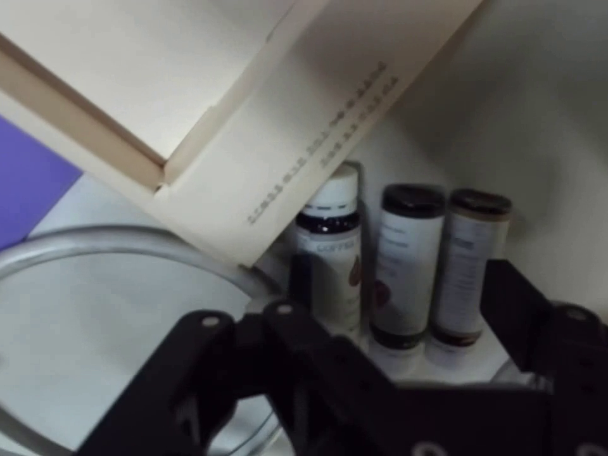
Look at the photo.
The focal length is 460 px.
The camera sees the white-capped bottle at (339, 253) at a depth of 0.169 meters.
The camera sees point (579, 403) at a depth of 0.080 meters.
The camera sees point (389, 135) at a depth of 0.177 meters.
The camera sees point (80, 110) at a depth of 0.145 meters.
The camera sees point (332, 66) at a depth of 0.134 meters.
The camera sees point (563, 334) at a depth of 0.107 meters.
